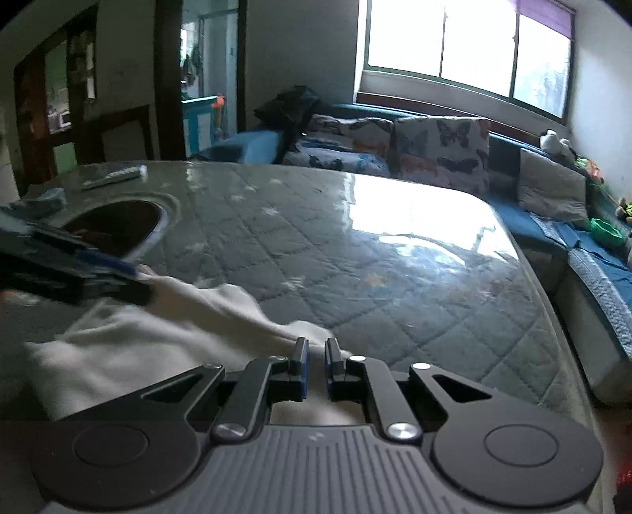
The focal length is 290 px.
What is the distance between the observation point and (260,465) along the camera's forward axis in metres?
0.05

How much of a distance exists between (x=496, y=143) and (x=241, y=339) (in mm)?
1989

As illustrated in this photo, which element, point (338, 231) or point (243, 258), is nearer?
point (243, 258)

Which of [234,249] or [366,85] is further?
[366,85]

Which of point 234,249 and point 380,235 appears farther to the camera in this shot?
point 380,235

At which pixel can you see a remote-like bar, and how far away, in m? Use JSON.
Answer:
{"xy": [115, 176], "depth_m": 0.512}

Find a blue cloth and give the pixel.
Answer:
(44, 202)

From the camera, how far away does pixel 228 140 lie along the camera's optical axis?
51.97 inches

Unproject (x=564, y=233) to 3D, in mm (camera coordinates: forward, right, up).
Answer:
(1193, 1383, 227)

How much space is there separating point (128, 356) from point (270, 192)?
1.147ft

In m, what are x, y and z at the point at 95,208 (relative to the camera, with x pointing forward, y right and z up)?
(0.415, -0.411, 0.120)

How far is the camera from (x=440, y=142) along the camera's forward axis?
4.968 ft

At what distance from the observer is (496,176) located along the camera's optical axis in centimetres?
157.8

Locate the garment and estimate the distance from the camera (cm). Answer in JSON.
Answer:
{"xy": [166, 344], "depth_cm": 17.1}

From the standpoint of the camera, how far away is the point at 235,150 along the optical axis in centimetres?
124.5

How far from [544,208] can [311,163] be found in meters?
1.47

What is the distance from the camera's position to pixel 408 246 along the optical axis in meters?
0.34

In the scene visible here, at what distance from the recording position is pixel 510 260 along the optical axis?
1.086 feet

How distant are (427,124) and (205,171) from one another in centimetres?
146.9

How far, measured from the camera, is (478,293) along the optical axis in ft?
0.90
